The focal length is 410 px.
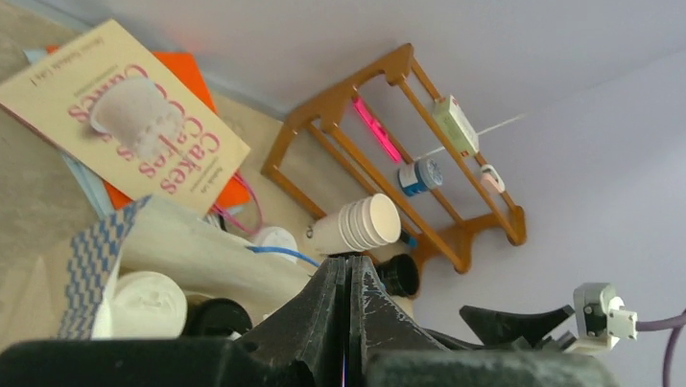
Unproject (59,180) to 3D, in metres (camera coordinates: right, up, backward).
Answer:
(-0.345, 0.016, -0.523)

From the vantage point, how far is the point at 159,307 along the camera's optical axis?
442mm

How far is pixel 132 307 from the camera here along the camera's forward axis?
0.422m

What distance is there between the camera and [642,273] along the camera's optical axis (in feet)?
2.449

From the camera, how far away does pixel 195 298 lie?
503 mm

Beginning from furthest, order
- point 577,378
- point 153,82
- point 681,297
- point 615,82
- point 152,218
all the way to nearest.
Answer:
point 615,82
point 681,297
point 153,82
point 152,218
point 577,378

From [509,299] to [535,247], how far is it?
131 millimetres

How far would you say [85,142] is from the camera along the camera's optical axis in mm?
534

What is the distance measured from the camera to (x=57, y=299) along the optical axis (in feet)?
1.594

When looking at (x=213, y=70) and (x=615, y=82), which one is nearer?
(x=213, y=70)

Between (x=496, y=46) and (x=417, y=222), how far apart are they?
372 mm

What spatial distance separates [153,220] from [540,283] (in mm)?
804

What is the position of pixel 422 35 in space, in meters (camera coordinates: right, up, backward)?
(0.139, 0.274, -0.706)

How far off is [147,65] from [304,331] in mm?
658

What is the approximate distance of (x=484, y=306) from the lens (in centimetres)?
94.1

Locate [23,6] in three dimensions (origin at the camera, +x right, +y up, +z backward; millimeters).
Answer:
(-408, 240, -553)

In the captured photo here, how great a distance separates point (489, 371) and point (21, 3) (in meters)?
0.719

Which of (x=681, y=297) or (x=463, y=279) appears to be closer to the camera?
(x=681, y=297)

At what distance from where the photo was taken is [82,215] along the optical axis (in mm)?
530

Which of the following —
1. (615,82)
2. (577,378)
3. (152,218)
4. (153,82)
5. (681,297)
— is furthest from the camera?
(615,82)

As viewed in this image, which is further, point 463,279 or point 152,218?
point 463,279

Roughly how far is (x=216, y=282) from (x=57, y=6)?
442 millimetres

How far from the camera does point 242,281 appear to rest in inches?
19.27
